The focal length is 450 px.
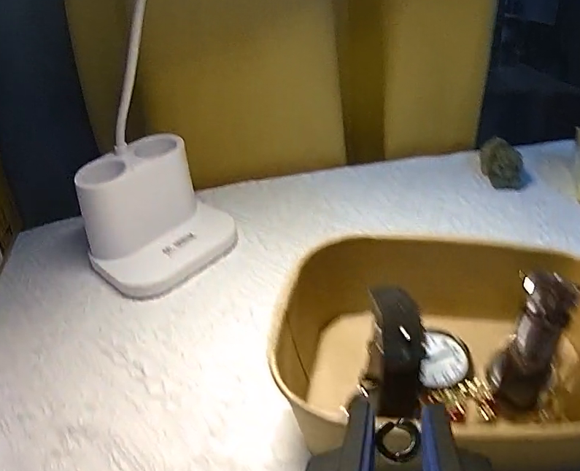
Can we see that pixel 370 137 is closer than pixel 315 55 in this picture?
No

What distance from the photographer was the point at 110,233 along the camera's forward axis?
306 millimetres

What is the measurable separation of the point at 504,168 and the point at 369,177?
12.7 centimetres

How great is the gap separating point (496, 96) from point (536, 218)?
0.525 metres

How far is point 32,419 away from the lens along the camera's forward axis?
0.212 metres

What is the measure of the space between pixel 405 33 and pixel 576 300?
303 millimetres

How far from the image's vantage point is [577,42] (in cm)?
94.6

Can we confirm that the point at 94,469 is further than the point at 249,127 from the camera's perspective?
No

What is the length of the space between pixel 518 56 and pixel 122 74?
0.846m

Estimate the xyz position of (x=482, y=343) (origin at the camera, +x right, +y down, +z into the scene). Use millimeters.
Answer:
(105, 59, 225)

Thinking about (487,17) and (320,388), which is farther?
(487,17)

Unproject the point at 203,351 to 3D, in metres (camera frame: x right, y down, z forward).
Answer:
(-0.051, 0.064, 0.248)

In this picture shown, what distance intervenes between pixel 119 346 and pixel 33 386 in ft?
0.209

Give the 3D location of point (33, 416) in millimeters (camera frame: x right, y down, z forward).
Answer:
(-155, 94, 214)

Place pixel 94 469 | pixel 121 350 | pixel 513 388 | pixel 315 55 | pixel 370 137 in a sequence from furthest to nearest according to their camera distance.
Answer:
pixel 370 137, pixel 315 55, pixel 121 350, pixel 94 469, pixel 513 388

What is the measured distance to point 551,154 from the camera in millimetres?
447

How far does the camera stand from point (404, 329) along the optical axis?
0.488 feet

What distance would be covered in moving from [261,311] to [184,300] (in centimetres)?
5.5

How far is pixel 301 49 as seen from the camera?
1.208ft

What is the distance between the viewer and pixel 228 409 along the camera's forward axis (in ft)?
0.700

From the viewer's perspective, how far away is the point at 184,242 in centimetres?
32.6

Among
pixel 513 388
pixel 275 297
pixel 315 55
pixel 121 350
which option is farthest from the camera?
pixel 315 55

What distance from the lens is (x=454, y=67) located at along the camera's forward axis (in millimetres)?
389
